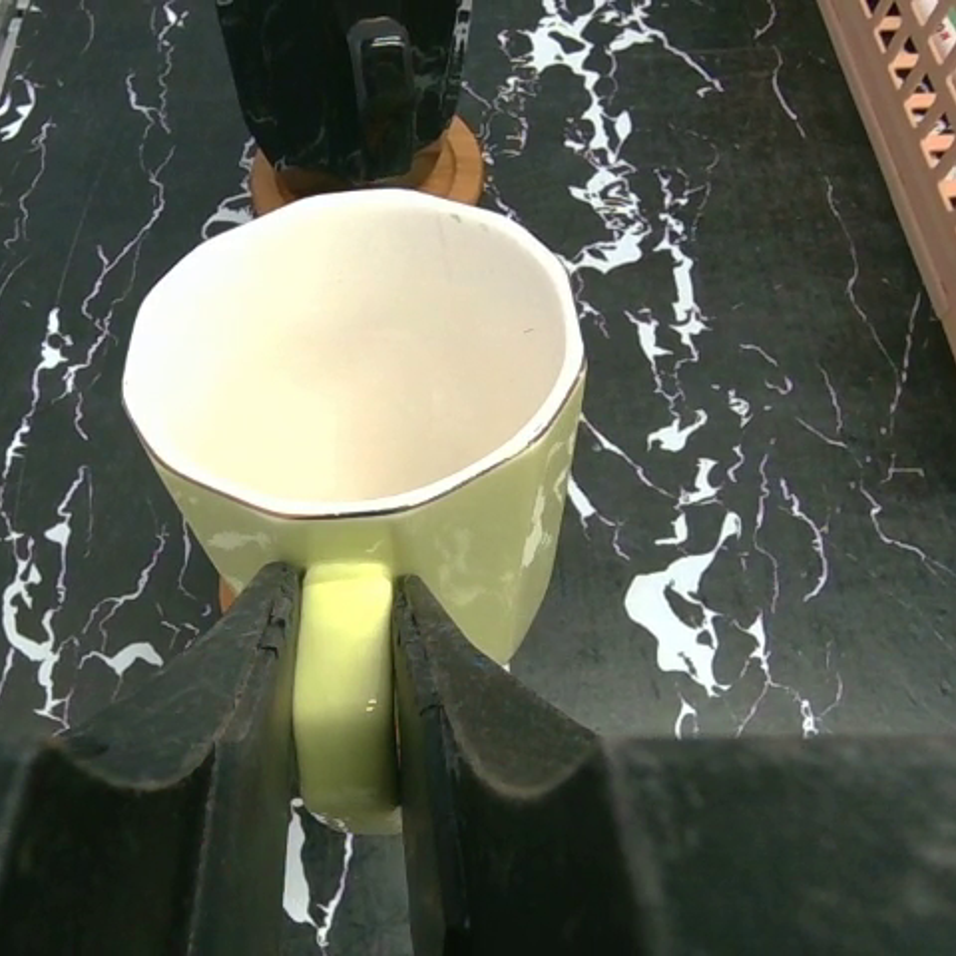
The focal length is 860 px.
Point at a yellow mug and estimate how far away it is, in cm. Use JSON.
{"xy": [353, 373], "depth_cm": 18.4}
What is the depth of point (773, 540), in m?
0.263
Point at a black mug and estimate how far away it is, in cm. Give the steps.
Position in the image: (329, 88)
Opposite edges: (236, 92), (457, 92)
Size in the image = 457 - 236 = 221 px
Actual size: about 7.2 cm
Depth = focal length * actual size / size in the image = 860 * 7.2 / 221 = 28.0 cm
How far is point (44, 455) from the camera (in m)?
0.291
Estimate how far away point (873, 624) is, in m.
0.250
